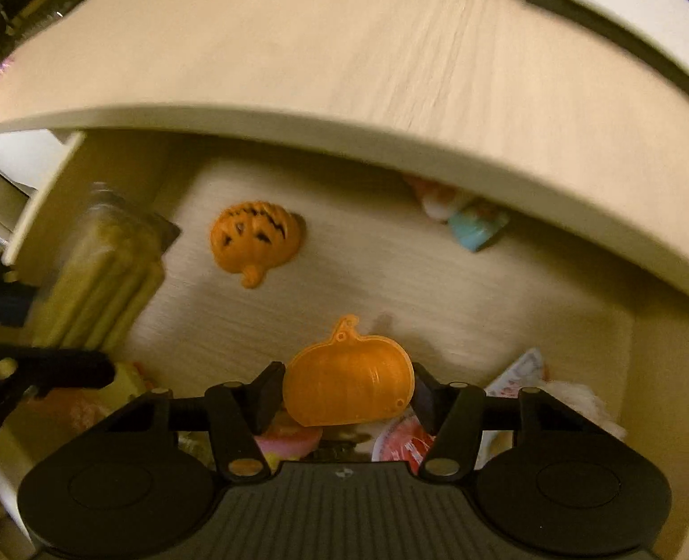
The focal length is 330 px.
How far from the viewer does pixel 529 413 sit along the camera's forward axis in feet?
0.229

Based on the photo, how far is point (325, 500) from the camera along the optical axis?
4.8 centimetres

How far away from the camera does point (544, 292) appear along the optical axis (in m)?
0.191

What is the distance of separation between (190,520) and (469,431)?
0.061 m

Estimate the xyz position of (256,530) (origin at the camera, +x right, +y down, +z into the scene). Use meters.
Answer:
(-0.014, 0.039, 0.040)

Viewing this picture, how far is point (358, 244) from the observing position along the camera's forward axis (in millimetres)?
216

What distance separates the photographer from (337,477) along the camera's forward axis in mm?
54

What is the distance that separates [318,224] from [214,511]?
19.5cm

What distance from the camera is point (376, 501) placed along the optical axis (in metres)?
0.048

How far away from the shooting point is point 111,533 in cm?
3.1

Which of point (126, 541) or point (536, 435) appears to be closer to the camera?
point (126, 541)

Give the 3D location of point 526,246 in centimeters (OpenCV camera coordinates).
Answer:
(12.3, -2.4, 20.2)

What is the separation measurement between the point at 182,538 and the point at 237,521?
10 millimetres

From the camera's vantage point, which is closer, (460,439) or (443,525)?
(443,525)

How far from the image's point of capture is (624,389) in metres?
0.163

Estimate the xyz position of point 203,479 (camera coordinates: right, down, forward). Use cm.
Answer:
(-2.7, 3.7, 5.0)

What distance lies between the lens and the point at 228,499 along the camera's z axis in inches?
1.82

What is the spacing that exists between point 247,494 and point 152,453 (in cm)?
2.4

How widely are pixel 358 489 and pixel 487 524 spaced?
2.4 cm

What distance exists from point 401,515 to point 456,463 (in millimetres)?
18
